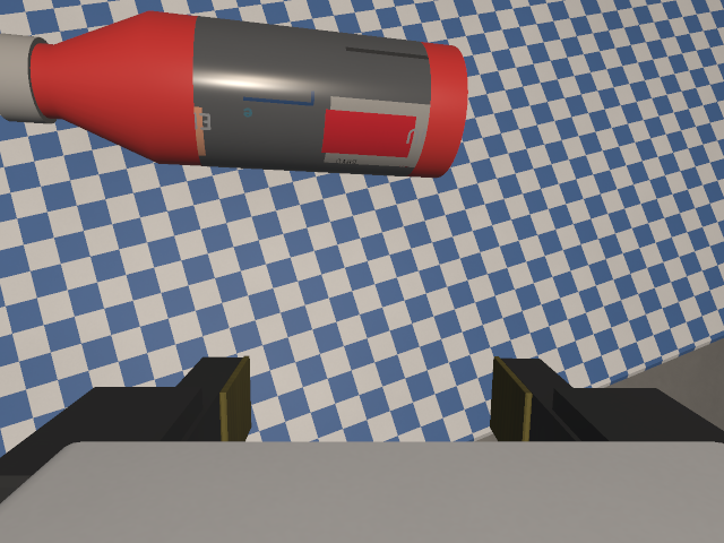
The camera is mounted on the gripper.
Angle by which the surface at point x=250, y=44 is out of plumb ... 78°
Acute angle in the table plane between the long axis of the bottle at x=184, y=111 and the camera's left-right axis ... 2°
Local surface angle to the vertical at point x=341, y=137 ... 37°
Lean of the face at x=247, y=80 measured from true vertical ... 74°
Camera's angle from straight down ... 16°
